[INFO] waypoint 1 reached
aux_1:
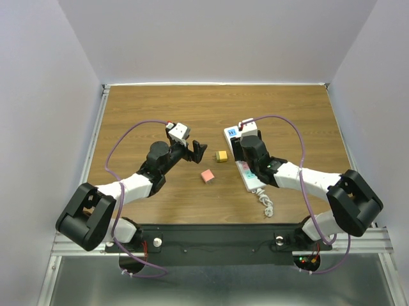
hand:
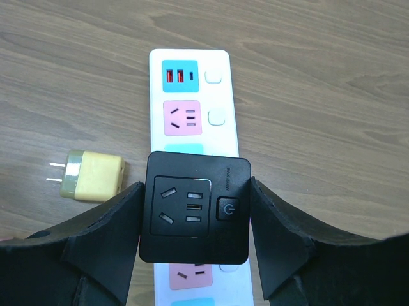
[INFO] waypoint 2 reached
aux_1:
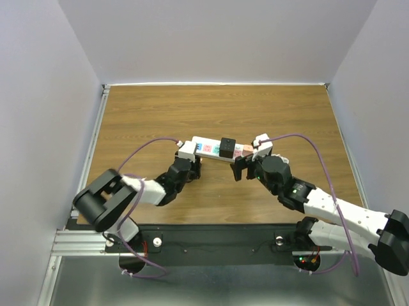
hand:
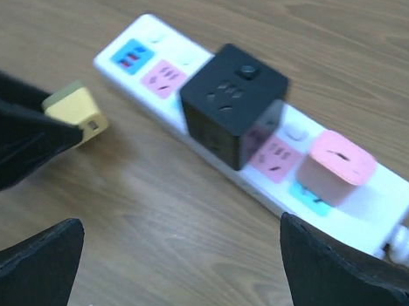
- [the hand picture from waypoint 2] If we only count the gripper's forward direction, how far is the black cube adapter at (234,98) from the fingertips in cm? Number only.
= 11.0
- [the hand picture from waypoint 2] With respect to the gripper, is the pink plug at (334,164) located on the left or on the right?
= right
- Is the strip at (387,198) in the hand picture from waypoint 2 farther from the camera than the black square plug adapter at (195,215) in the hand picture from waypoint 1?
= yes
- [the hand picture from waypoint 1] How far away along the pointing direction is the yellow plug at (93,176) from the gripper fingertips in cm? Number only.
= 4.0
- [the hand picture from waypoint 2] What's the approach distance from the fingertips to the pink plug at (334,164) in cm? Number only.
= 7.1
